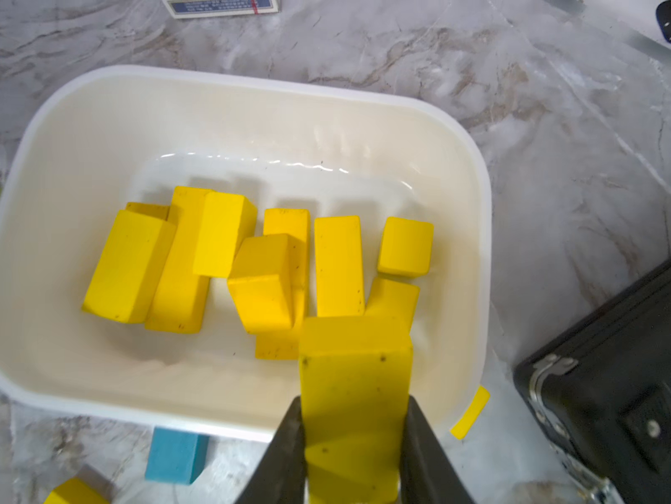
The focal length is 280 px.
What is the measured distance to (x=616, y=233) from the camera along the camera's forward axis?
190mm

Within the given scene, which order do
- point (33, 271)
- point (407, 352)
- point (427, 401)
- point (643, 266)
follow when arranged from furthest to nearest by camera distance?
point (643, 266) → point (33, 271) → point (427, 401) → point (407, 352)

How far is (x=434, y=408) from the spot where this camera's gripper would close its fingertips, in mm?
55

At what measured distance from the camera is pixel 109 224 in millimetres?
197

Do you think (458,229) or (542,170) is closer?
(458,229)

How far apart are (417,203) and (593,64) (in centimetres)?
18.4

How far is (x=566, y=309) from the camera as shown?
18.5 cm

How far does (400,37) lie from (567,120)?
144mm

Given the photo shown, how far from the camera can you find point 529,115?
8.17 inches

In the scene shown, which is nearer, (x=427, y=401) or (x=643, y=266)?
(x=427, y=401)

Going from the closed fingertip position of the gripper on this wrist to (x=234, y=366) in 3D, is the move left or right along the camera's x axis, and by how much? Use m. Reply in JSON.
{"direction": "left", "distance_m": 0.070}

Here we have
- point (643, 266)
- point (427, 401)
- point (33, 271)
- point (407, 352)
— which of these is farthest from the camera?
point (643, 266)

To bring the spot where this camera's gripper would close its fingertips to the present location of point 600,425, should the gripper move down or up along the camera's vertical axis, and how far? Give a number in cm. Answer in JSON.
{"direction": "down", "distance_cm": 2.3}

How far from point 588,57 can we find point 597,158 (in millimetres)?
81

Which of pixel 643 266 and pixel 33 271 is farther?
pixel 643 266

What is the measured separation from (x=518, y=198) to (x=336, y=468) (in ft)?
0.666

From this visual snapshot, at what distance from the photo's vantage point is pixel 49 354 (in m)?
0.151

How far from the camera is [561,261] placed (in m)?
0.190

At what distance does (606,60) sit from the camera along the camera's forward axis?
0.211 m

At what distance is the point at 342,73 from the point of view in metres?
0.221

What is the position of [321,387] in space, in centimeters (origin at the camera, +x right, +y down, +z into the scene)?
(-0.3, 3.3, 7.4)

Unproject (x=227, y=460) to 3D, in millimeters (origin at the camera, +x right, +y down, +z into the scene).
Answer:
(-69, 125, 187)

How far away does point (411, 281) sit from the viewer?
0.613ft

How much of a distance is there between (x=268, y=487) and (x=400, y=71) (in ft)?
0.811

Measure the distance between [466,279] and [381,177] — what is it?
93 millimetres

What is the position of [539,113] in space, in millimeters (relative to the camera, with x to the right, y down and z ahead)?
(158, -100, 207)

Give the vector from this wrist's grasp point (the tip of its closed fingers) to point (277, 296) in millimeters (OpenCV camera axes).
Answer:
(-39, -27, 65)
